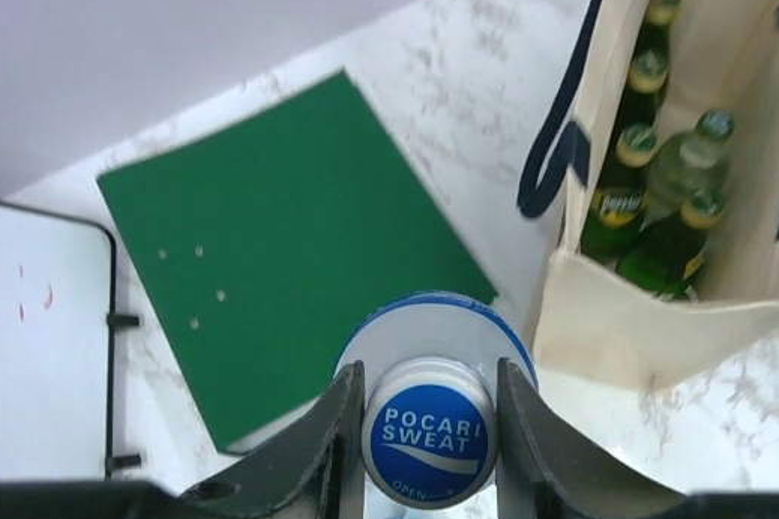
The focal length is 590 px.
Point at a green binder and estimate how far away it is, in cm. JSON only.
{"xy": [272, 230], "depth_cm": 57.7}
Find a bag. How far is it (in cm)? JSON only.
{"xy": [602, 330], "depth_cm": 42.1}
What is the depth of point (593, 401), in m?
0.57
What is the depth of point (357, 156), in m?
0.61
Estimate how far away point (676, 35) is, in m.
0.54
